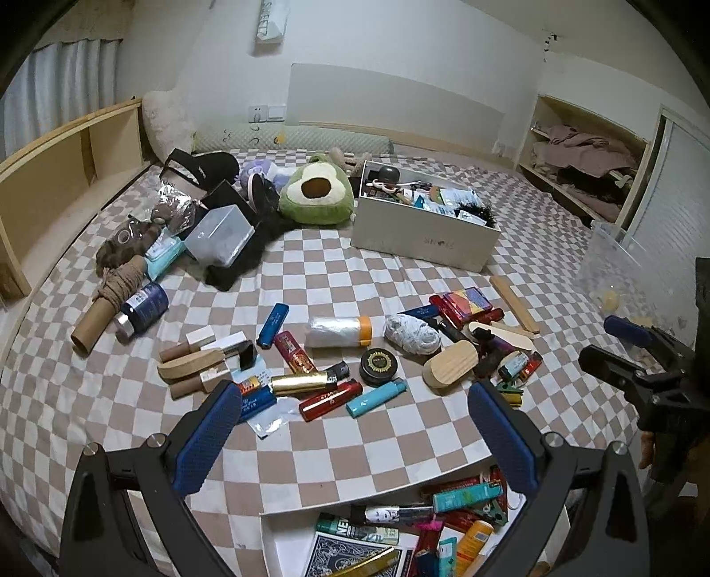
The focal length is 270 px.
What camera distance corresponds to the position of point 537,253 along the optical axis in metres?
0.69

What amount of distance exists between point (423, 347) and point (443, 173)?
967 millimetres

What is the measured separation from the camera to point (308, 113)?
1.02 m

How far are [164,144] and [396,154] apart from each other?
1.00 meters

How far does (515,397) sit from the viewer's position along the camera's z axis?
332mm

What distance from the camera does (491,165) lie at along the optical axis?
1.29 m

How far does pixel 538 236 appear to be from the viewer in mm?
775

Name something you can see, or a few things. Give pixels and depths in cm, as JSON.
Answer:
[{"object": "checkered bed", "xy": [356, 448], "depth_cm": 27.6}, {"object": "light-blue lighter", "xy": [376, 400], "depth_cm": 31.6}, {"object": "red lighter", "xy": [330, 400], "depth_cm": 31.0}]

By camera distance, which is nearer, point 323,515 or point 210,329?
point 323,515

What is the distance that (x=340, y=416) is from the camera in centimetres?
30.5

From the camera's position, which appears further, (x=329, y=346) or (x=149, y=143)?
(x=149, y=143)

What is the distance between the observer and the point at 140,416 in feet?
0.77

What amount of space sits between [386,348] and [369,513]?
231mm

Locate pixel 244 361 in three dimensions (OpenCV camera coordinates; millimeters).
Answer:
(-137, 73, 321)

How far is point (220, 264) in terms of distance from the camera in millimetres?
425

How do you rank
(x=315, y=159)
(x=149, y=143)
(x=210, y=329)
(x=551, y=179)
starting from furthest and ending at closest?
(x=551, y=179) > (x=149, y=143) > (x=315, y=159) > (x=210, y=329)

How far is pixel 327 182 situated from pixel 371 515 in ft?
1.96

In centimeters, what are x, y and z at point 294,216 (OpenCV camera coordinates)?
(-12.8, -19.4, 57.1)
